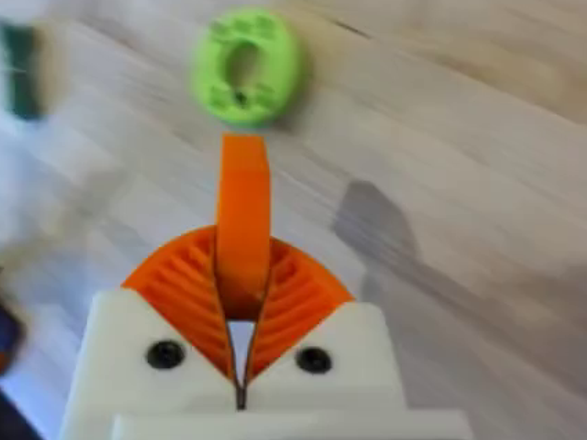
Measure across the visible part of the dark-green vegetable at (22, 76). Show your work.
Physical size ≈ 9.2 cm
Endpoints: (15, 25), (28, 117)
Size in pixels = sqrt((28 - 15)^2 + (117 - 25)^2) = 93 px
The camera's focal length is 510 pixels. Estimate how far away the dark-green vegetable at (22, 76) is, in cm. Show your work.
Distance = focal length * physical size / size in pixels = 510 * 9.2 / 93 = 50.5 cm
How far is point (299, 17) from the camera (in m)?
0.388
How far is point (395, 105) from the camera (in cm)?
35.2
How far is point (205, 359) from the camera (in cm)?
13.8
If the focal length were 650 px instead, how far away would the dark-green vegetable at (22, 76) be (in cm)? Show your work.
Distance = focal length * physical size / size in pixels = 650 * 9.2 / 93 = 64.3 cm
